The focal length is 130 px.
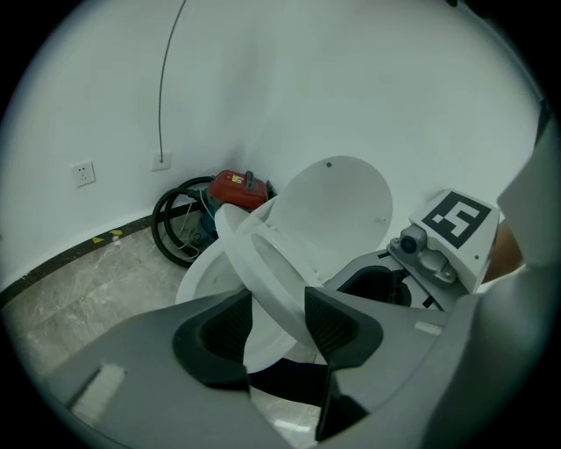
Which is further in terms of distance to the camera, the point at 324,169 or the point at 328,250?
the point at 328,250

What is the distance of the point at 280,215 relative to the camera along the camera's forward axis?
486 millimetres

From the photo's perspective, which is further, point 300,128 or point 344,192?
point 300,128

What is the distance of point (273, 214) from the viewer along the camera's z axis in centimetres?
49.1

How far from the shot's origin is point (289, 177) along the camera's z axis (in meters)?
0.825

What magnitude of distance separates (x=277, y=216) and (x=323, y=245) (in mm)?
198

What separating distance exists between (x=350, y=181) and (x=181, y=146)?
0.714 meters

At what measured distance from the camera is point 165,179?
0.517 m

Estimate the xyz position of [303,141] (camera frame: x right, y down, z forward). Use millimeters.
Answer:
(136, -487, 703)

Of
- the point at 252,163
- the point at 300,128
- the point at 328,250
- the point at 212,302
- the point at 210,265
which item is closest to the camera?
the point at 212,302

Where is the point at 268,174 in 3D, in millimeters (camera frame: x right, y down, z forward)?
(-83, -349, 887)

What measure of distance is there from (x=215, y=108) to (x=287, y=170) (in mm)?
530

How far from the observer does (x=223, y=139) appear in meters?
0.627

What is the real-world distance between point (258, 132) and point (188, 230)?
779mm

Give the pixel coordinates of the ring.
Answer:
[262, 262]

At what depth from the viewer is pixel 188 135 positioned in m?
0.459

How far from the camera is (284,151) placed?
30.61 inches

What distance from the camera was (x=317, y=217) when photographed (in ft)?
1.464
